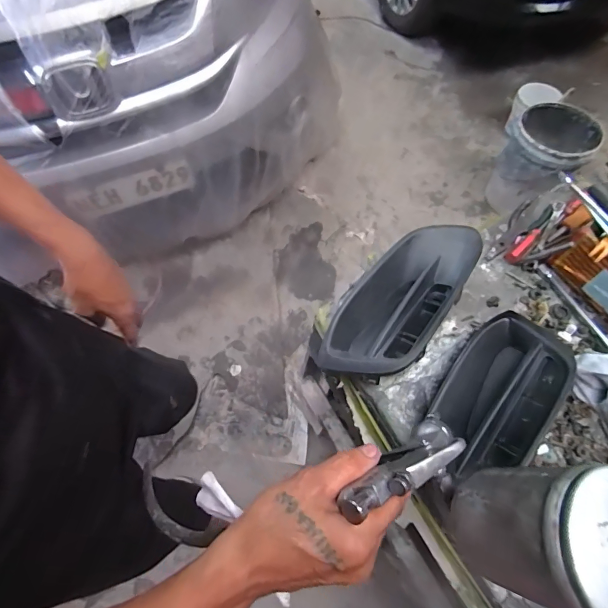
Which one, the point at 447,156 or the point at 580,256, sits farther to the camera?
the point at 447,156

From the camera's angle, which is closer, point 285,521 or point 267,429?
point 285,521

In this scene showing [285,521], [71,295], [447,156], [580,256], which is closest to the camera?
[285,521]

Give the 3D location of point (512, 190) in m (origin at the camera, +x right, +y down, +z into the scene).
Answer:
(0.826, -0.448, 1.530)

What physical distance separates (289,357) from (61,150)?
928 millimetres

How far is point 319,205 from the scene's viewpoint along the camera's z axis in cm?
169.7

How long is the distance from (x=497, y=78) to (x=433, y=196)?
82.9cm

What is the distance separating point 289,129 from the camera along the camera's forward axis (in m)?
1.407

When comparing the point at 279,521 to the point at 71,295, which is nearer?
the point at 279,521

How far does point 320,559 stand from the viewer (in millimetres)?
251

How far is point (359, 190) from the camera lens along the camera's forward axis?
5.753 feet

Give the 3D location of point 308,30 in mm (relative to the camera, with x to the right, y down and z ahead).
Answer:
(16, -916, 1294)

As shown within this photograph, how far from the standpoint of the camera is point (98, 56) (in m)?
0.944

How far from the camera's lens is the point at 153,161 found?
115.3 cm

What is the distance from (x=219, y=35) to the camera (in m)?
1.049

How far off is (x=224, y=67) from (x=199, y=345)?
0.890 metres

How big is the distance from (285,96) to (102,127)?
0.569 meters

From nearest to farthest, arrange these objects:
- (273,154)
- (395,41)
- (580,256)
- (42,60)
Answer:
(580,256)
(42,60)
(273,154)
(395,41)

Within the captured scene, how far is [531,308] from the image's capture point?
0.617 meters

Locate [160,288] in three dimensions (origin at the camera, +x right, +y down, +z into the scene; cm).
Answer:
(-55.4, -6.0, 149.6)

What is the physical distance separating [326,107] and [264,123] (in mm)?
514

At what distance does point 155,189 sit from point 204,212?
0.603 ft

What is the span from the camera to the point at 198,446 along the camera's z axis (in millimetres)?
1251
